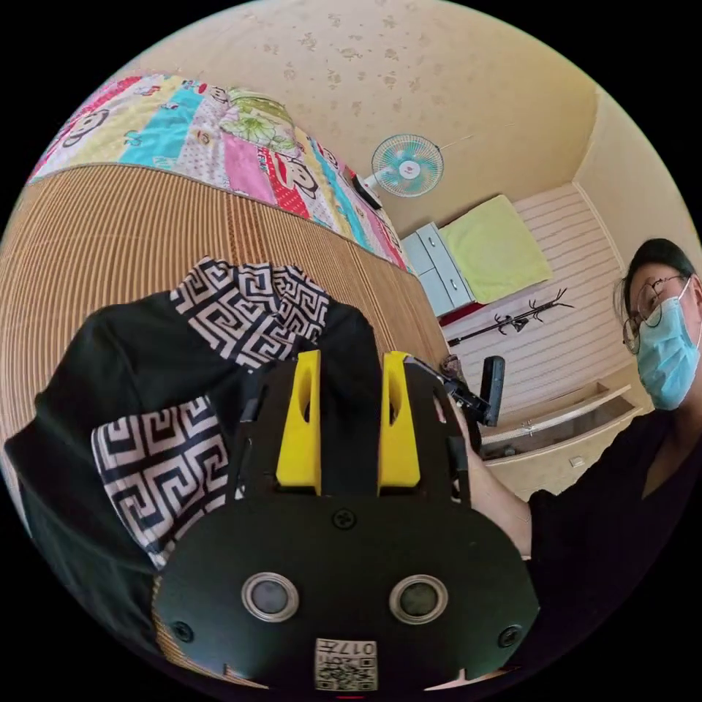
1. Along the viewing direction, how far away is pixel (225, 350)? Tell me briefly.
Roughly 20.8 cm.
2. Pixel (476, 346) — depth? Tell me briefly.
It's roughly 241.2 cm from the lens.
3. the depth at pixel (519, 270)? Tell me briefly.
Roughly 173.6 cm.
